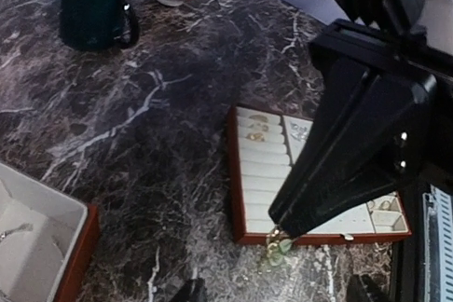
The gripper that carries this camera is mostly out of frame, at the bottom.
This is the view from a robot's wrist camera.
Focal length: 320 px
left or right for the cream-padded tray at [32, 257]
left
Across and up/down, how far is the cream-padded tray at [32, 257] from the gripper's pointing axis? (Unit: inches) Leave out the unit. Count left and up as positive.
[+7.3, -3.2]
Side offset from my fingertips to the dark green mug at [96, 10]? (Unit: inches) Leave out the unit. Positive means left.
+7.8
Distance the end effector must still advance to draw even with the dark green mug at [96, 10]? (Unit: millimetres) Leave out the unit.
262
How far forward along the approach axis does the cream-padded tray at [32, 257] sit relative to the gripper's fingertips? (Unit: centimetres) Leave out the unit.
6.1
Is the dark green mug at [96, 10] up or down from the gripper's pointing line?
up
